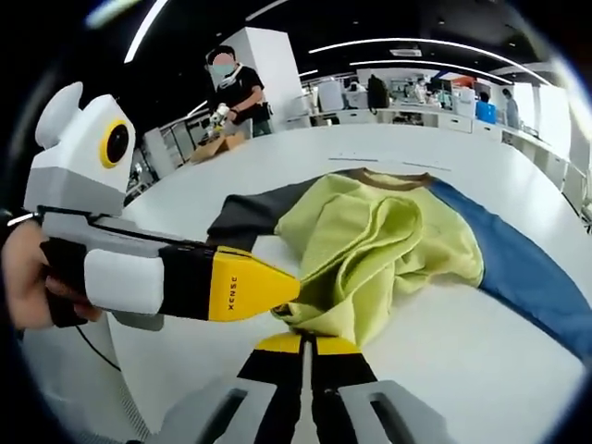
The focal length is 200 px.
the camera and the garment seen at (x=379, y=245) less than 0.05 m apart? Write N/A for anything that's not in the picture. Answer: Nope.
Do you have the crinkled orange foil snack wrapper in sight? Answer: Nope.
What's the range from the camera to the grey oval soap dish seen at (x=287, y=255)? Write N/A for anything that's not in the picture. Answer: N/A
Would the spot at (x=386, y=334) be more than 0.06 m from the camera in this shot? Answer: Yep.
